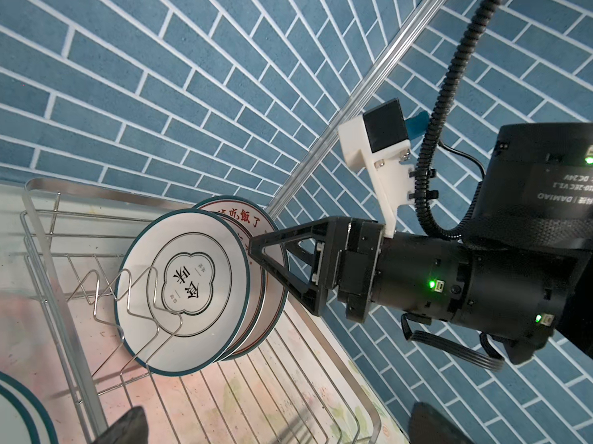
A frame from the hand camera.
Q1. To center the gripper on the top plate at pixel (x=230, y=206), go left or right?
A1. Left.

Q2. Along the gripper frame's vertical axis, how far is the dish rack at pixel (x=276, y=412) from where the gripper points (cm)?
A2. 29.4 centimeters down.

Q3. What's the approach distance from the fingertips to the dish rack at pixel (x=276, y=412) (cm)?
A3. 21.2 centimeters.

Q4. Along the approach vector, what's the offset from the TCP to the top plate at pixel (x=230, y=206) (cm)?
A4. 29.8 centimeters.

